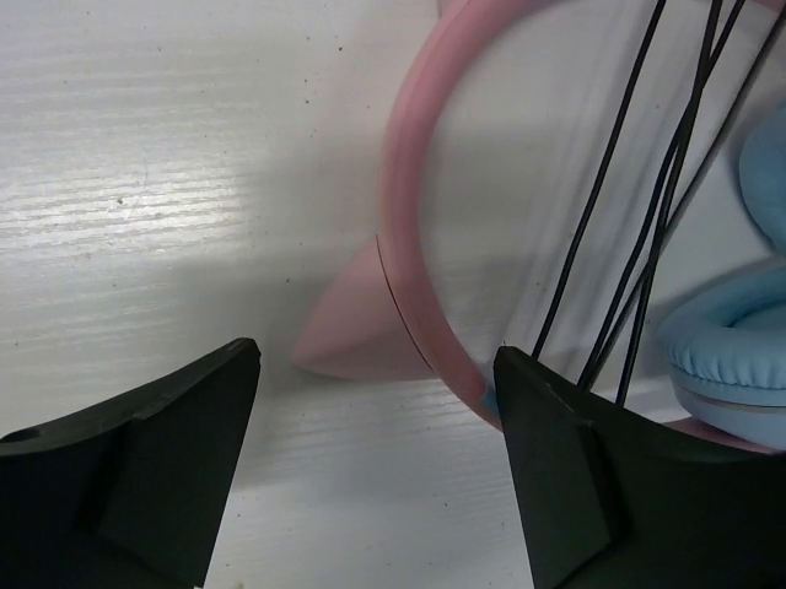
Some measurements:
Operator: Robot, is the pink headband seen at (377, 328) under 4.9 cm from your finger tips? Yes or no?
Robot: yes
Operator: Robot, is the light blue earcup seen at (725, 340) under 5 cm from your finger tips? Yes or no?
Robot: no
